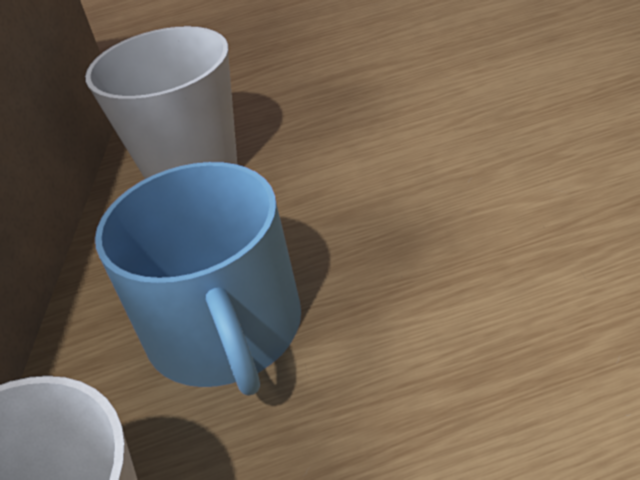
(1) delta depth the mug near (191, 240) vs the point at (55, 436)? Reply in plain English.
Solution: Something like 0.125 meters.
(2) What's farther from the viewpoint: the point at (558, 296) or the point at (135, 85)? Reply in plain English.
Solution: The point at (135, 85) is farther.
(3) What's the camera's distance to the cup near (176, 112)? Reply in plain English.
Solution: 0.428 meters or so.
